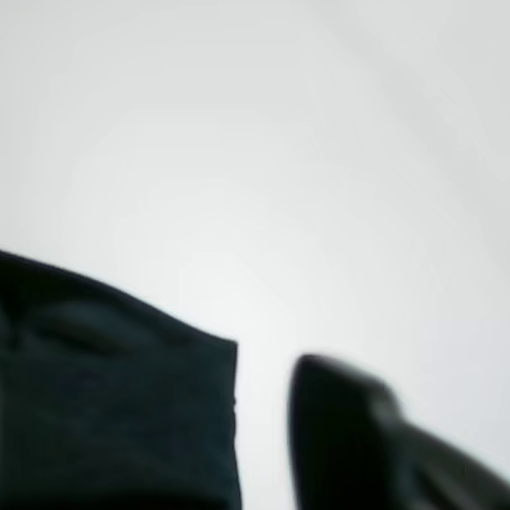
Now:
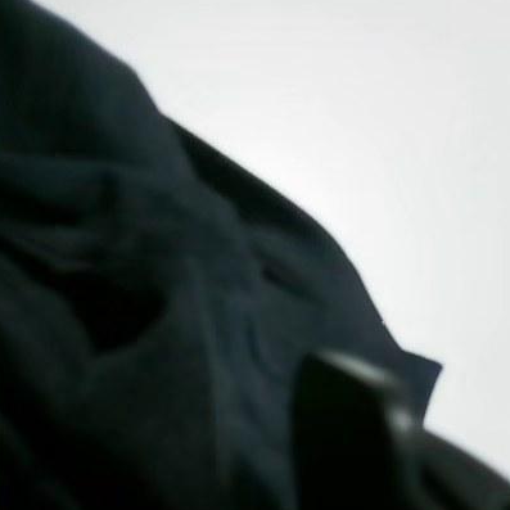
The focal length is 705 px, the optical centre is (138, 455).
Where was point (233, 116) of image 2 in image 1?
[73, 230]
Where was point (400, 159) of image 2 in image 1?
[230, 219]
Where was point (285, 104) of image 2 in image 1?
[118, 207]
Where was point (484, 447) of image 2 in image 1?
hidden
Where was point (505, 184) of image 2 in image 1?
[334, 208]
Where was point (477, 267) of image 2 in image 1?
[322, 285]
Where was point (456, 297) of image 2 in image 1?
[308, 315]
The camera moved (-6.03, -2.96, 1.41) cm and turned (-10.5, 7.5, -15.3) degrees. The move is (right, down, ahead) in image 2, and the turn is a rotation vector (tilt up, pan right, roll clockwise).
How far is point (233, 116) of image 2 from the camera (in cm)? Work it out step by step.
Match in image 1: (73, 230)
Lens distortion: small
With the camera's turn undone = (73, 230) rotated by (10.5, -7.5, 15.3) degrees = (57, 50)
Parallax in x = 57 - 233 = -176 px
Pixels from centre = 57 - 138 = -81 px
Depth = (focal length × move right - pixels from centre × move ahead) / parallax = (705 × (-6.03) - (-81) × 1.41) / (-176) = (-4251.15 - (-114.21)) / (-176) = -4136.94 / (-176) = 23.5 cm
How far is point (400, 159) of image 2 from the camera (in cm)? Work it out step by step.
Match in image 1: (230, 219)
Lens distortion: small
With the camera's turn undone = (230, 219) rotated by (10.5, -7.5, 15.3) degrees = (222, 94)
Parallax in x = 222 - 400 = -178 px
Pixels from centre = 222 - 138 = 84 px
Depth = (focal length × move right - pixels from centre × move ahead) / parallax = (705 × (-6.03) - 84 × 1.41) / (-178) = (-4251.15 - 118.44) / (-178) = -4369.59 / (-178) = 24.5 cm
